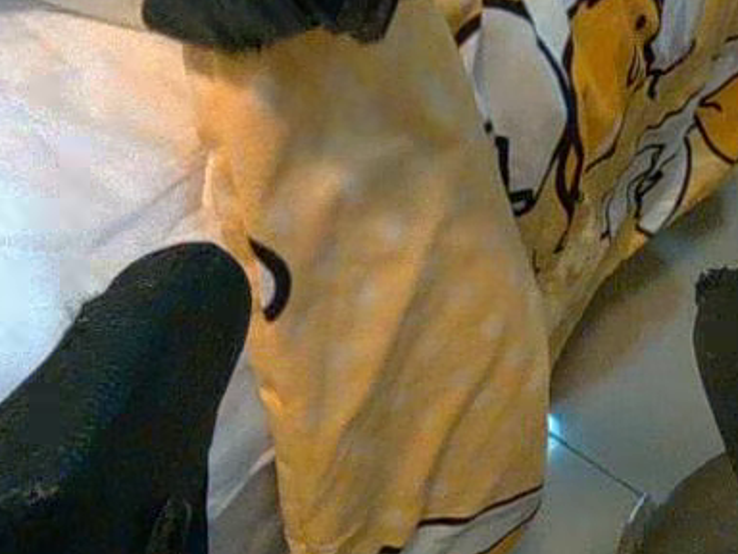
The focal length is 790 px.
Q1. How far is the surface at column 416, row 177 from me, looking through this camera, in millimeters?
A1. roughly 296 mm

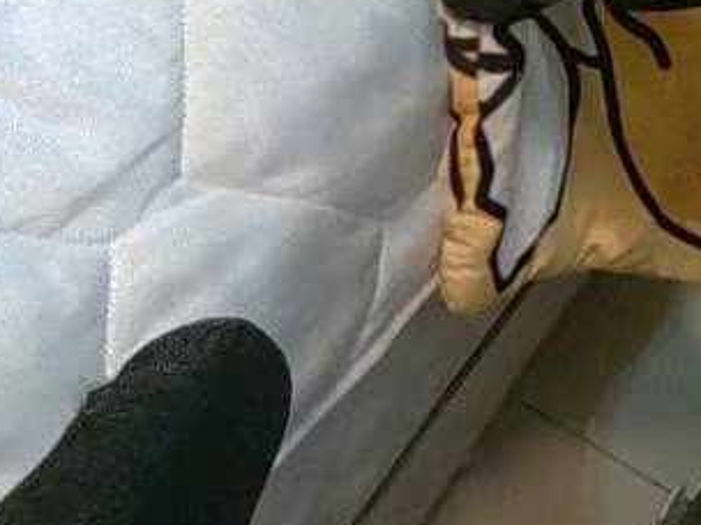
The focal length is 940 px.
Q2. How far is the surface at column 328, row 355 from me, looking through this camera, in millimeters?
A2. roughly 359 mm

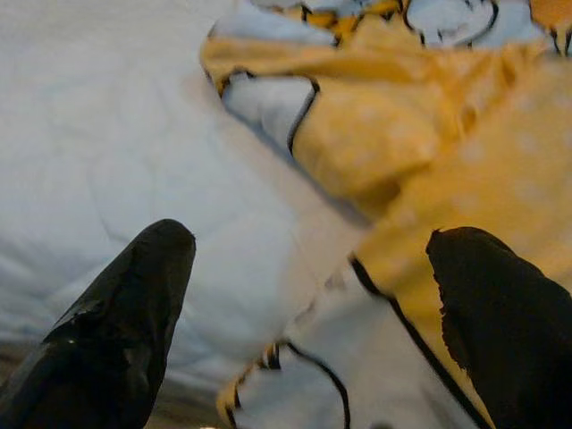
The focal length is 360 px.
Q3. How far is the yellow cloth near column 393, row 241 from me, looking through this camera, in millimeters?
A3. roughly 197 mm

